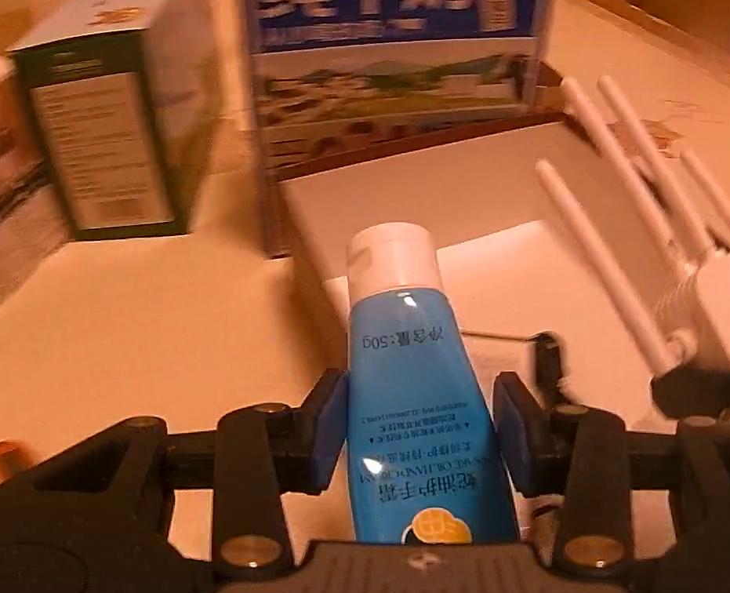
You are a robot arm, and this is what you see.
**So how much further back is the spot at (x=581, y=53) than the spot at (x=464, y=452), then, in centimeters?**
67 cm

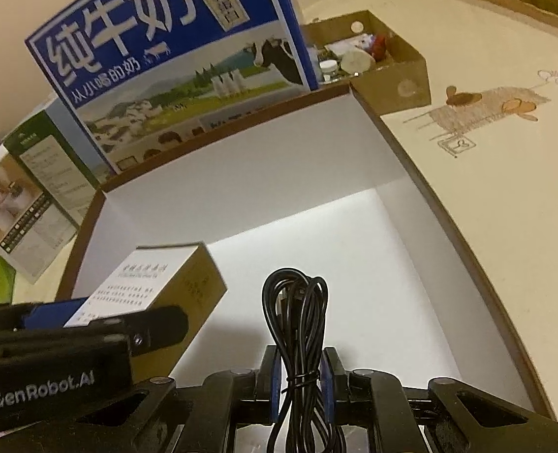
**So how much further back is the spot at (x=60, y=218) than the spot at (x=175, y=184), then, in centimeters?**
18 cm

